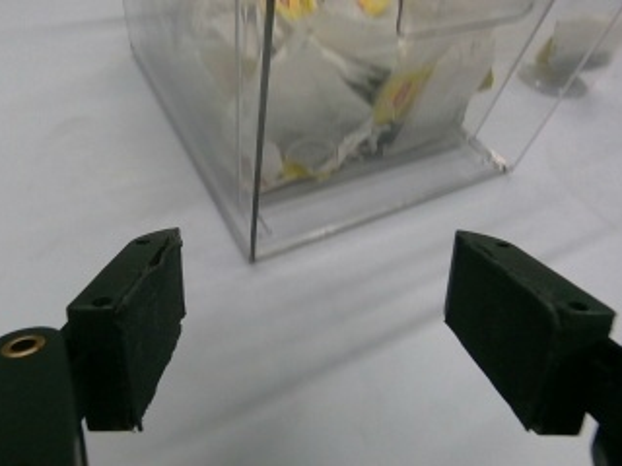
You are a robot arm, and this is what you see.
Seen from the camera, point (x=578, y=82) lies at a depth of 0.316 m.
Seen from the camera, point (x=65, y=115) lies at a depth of 0.220 m.
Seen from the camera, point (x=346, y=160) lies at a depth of 0.204 m.
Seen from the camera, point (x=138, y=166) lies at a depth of 0.203 m.
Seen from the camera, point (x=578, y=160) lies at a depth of 0.260 m.
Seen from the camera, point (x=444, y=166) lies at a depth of 0.237 m.
